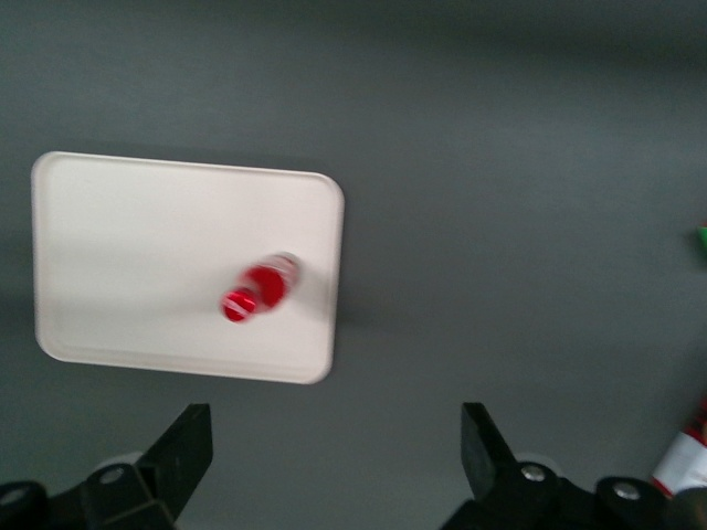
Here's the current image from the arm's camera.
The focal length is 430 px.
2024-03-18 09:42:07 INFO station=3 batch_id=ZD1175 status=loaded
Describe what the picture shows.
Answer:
A small bottle with a red cap and red label sits on a white rectangular tray on a dark grey surface, with black gripper fingers at the bottom and partly visible items at the right edge.
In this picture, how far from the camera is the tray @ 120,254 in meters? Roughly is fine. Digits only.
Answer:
0.53
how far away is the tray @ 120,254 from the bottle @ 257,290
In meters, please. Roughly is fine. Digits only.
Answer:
0.25
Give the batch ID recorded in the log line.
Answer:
ZD1175
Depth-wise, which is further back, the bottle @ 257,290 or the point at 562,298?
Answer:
point at 562,298
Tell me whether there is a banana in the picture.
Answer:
No, there isn't.
